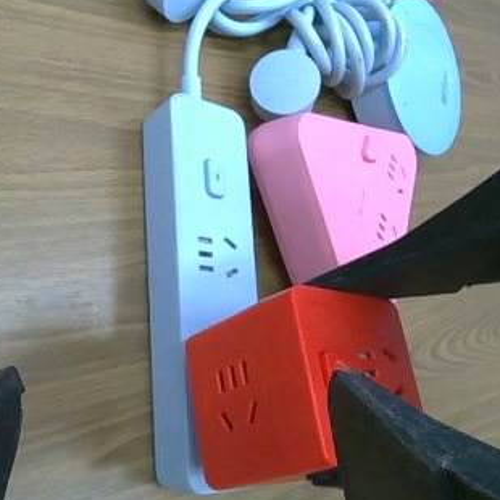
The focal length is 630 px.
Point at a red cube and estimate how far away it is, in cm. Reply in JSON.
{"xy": [300, 384], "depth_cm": 19.9}
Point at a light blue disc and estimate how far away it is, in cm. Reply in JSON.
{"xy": [413, 54], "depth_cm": 39.0}
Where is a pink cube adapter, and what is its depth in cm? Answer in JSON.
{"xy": [333, 189], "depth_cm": 30.7}
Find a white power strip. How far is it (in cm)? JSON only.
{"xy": [199, 237], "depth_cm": 27.2}
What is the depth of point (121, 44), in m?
0.30
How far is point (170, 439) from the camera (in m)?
0.26
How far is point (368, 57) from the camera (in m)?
0.34
